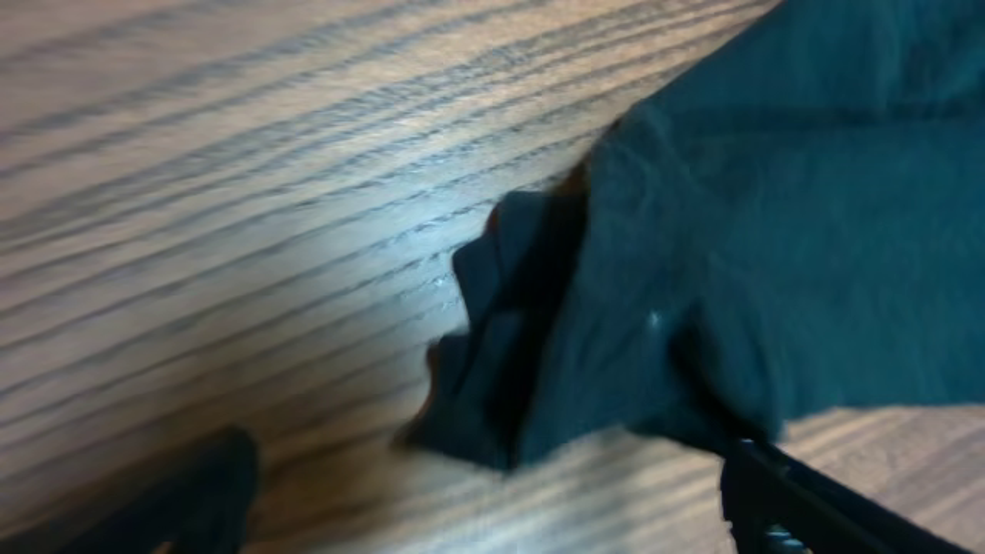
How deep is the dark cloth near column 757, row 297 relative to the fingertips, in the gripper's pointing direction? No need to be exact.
0.05 metres
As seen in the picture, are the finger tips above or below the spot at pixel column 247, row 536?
above
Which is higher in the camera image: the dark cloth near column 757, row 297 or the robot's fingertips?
the dark cloth near column 757, row 297
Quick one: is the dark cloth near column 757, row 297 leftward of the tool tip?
no
